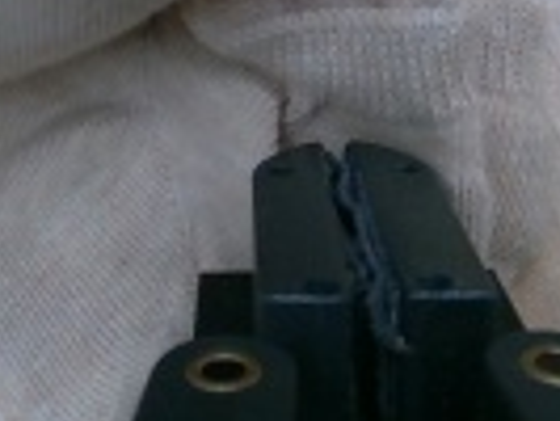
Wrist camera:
Q1. Please report the distance between the lens and the spot at column 111, row 132. I need it in centimeters. Just the number.
A1. 11.6

Q2. I want to know how far the spot at column 549, row 267 is from the camera. I need it in centimeters. Just the number.
A2. 11.0

Q3. Point to the cloth.
A3. column 103, row 221

